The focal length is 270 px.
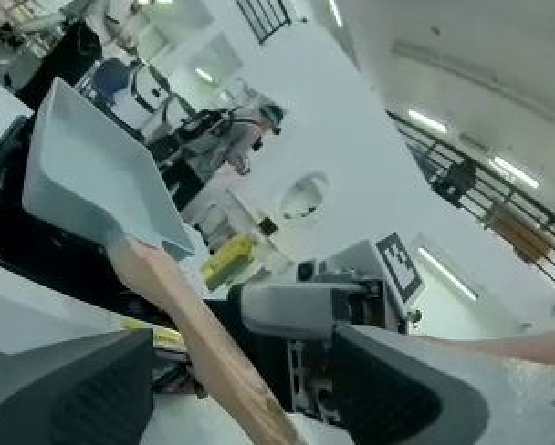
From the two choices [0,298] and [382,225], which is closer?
[0,298]

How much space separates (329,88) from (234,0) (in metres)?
2.384

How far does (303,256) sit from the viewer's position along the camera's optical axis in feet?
8.809

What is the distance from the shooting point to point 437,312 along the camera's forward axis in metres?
4.244

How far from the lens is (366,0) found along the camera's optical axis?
4.901 m

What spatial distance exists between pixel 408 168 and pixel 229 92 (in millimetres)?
2804

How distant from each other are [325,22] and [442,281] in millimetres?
6224

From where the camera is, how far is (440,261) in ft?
14.420

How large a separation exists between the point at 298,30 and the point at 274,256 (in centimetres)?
422.5

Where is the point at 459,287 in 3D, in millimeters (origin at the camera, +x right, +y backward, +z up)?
(2981, -4177, -1109)

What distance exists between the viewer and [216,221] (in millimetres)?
2928

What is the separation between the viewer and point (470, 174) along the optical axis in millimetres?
4026

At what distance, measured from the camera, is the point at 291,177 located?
121.84 inches

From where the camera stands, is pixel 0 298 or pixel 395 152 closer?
pixel 0 298

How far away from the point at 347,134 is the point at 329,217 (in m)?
1.050

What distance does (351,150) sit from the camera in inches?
115.83

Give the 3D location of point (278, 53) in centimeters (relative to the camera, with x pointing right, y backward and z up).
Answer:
(5.9, -419.8, 287.6)

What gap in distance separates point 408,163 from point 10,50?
4656 mm

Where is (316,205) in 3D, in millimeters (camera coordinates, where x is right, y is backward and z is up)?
(411, -2875, 177)

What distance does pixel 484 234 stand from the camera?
3.421 meters
